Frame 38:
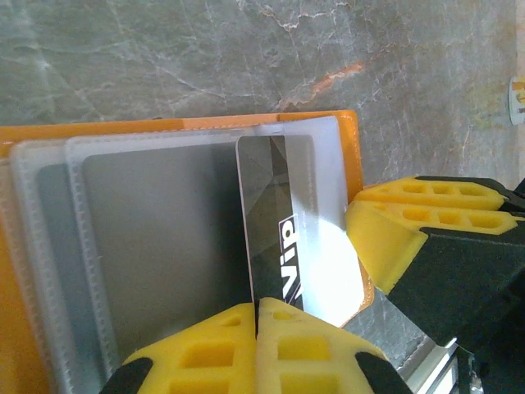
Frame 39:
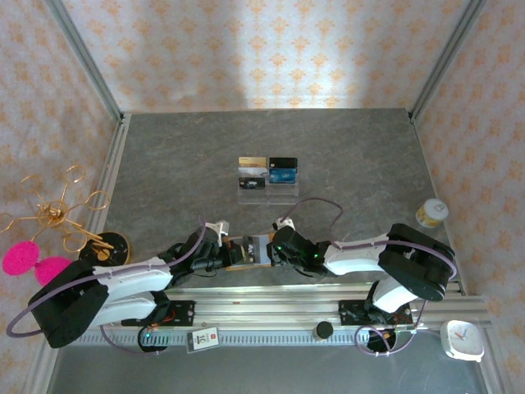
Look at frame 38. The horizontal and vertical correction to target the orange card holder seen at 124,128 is 3.8 centimeters to the left and 5.1 centimeters up.
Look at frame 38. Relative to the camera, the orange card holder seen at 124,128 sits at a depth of 8.8 centimeters.
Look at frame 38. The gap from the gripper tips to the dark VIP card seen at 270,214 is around 3.1 centimeters.
